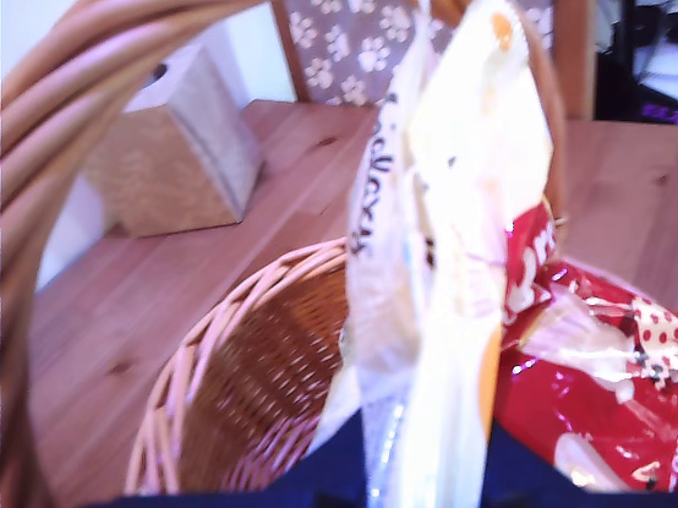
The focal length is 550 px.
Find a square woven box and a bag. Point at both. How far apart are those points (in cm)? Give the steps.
Square woven box: at (171, 148), depth ~ 43.6 cm
Bag: at (441, 258), depth ~ 9.1 cm
Gap in the image plane ~ 20.6 cm
Depth gap = 43.6 - 9.1 = 34.5 cm
Total distance = sqrt(gap in the image plane**2 + depth gap**2) = sqrt(20.6**2 + 34.5**2) = 40.2 cm
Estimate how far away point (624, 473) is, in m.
0.133
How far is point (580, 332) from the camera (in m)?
0.142
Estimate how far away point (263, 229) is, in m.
0.477
